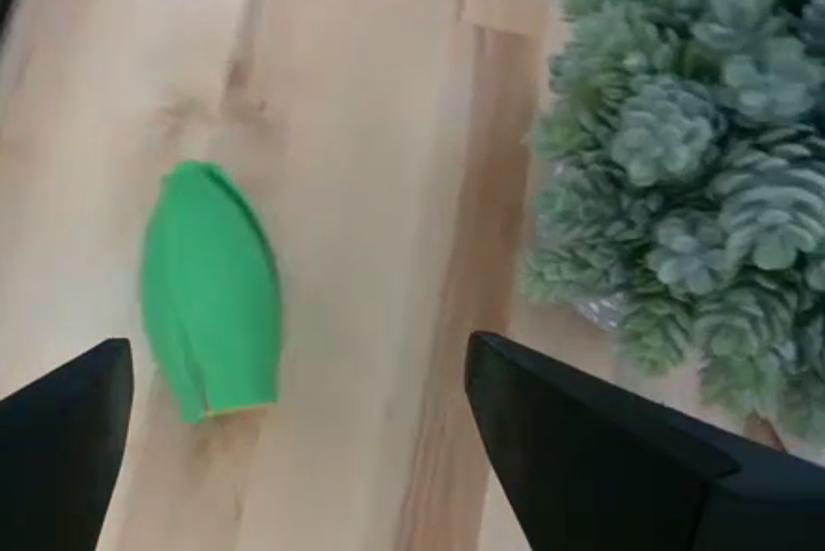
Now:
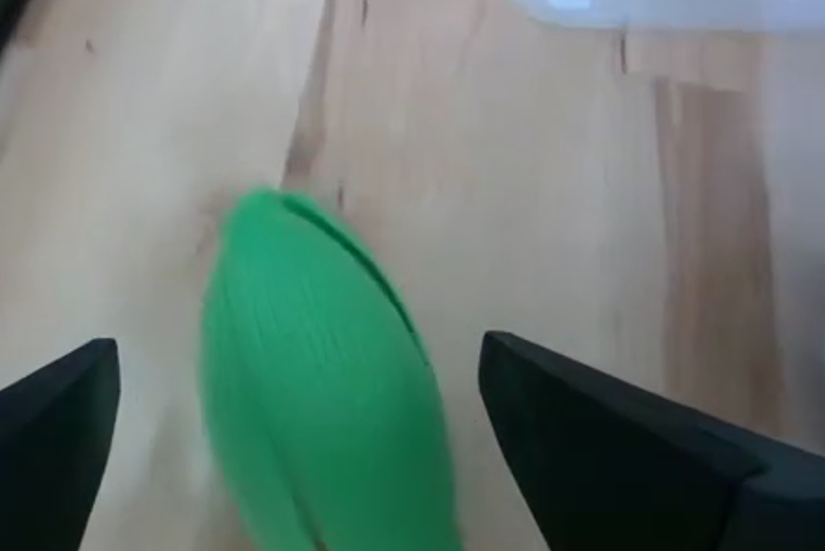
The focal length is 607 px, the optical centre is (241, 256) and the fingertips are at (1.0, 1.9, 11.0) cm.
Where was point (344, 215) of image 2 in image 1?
[263, 119]
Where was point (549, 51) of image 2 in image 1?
[411, 0]
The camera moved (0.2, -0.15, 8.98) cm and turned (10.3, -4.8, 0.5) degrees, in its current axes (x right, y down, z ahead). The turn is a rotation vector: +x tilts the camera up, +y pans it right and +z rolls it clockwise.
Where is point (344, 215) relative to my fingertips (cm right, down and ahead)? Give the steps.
In image 1: (263, 119)
Lens distortion: small
Without the rotation = (263, 119) rotated by (-10.3, 4.8, -0.5) degrees = (312, 230)
Disparity in x = 312 − 344 = -32 px
Pixels from centre = 312 − 241 = 71 px
Depth = (focal length × move right − pixels from centre × move ahead) ÷ disparity = (607 × 0.2 − 71 × 8.98) ÷ (-32) = (121.4 − 637.58) ÷ (-32) = -516.18 ÷ (-32) = 16.1 cm
Right of the camera = (x − centre x) × depth ÷ focal length = (344 − 241) × 16.1 ÷ 607 = 2.7 cm
Down from the camera = (y − centre y) × depth ÷ focal length = (215 − 256) × 16.1 ÷ 607 = -1.1 cm
From the fingertips = (right, down, depth) − fingertips = (2.7, -1.1, 16.1) − (1.0, 1.9, 11.0) = (1.7, -3.0, 5.1) cm
Is that point where the fingertips would close? no
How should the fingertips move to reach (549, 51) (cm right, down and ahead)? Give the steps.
In image 1: (411, 0)
Lens distortion: small
Without the rotation = (411, 0) rotated by (-10.3, 4.8, -0.5) degrees = (454, 114)
Disparity in x = 454 − 549 = -95 px
Pixels from centre = 454 − 241 = 213 px
Depth = (focal length × move right − pixels from centre × move ahead) ÷ disparity = (607 × 0.2 − 213 × 8.98) ÷ (-95) = (121.4 − 1912.74) ÷ (-95) = -1791.34 ÷ (-95) = 18.9 cm
Right of the camera = (x − centre x) × depth ÷ focal length = (549 − 241) × 18.9 ÷ 607 = 9.6 cm
Down from the camera = (y − centre y) × depth ÷ focal length = (51 − 256) × 18.9 ÷ 607 = -6.4 cm
From the fingertips = (right, down, depth) − fingertips = (9.6, -6.4, 18.9) − (1.0, 1.9, 11.0) = (8.6, -8.3, 7.9) cm
Is that point where the fingertips would close? no
